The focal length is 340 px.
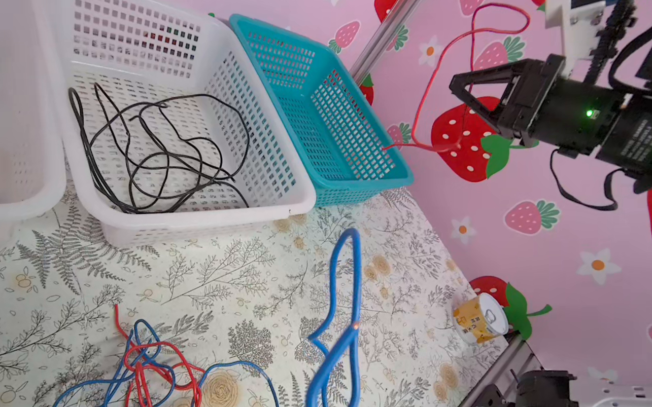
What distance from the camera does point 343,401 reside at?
41.3 cm

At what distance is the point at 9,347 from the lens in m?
0.263

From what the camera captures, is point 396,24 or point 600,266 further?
point 396,24

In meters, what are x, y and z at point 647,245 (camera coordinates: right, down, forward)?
(0.551, 0.070, 0.613)

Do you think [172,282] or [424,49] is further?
[424,49]

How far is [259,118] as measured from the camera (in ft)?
1.655

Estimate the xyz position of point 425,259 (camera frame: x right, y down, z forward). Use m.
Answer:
(0.204, 0.112, 0.709)

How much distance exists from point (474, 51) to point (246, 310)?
27.64 inches

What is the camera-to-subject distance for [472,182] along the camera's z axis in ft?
2.636

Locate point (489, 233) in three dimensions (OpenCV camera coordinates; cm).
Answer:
(36.6, 6.7, 78.3)

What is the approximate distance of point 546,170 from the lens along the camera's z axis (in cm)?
70.4

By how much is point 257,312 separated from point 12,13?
41.8 centimetres

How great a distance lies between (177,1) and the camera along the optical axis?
0.593 meters

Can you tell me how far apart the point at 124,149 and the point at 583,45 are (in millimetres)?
515

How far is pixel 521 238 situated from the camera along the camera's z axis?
74.3 centimetres

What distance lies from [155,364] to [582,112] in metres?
0.460

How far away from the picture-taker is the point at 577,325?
687mm

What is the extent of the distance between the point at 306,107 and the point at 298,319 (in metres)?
0.471

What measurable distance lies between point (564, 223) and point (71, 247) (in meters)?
0.808

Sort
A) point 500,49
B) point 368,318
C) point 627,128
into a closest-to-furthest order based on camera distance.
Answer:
point 627,128 < point 368,318 < point 500,49

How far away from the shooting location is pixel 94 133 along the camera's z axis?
1.366 ft

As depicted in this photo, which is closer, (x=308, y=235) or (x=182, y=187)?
(x=182, y=187)

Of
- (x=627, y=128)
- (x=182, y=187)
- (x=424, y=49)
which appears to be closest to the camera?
(x=627, y=128)
